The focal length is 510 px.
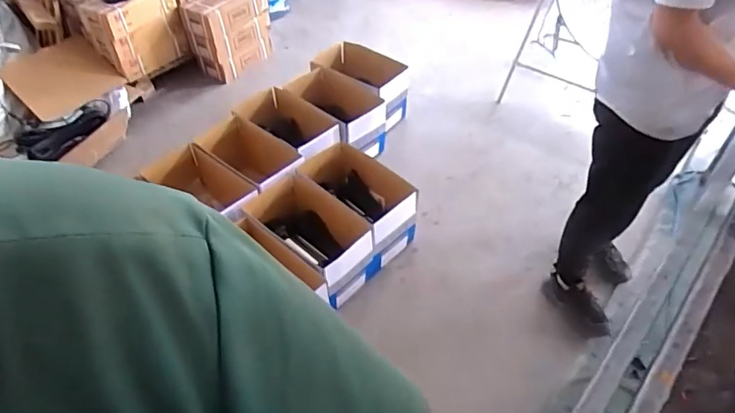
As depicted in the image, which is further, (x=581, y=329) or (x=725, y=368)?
(x=581, y=329)

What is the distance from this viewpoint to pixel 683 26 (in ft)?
3.624

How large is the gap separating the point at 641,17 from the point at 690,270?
0.576 meters

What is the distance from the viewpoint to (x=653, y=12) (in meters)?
1.108

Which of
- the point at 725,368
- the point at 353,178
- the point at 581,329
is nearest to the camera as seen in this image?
the point at 725,368

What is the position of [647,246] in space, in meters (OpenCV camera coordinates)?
(1.037, 0.148, 1.902)

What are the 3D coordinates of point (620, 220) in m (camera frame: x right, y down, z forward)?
(0.745, 0.043, 1.516)

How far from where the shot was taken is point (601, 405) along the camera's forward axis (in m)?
0.769

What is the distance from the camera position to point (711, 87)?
117.9 centimetres

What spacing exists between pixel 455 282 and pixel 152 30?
1856 millimetres

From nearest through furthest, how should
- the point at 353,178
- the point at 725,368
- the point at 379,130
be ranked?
the point at 725,368
the point at 353,178
the point at 379,130

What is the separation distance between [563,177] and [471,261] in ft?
1.679

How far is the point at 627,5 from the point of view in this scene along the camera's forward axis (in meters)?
1.160

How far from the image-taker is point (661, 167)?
1366 millimetres

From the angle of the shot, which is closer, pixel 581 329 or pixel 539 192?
pixel 581 329

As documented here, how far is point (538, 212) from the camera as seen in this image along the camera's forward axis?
204.3 centimetres

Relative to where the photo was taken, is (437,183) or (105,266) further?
(437,183)

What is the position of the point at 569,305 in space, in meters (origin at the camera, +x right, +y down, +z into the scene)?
(0.671, 0.329, 1.704)

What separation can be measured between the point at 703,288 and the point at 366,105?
4.821 feet

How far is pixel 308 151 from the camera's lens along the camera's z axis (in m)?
1.937

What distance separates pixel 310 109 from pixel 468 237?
83.7 cm

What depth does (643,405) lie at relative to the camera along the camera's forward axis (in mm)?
765

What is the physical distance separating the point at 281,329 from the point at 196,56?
265.8 centimetres
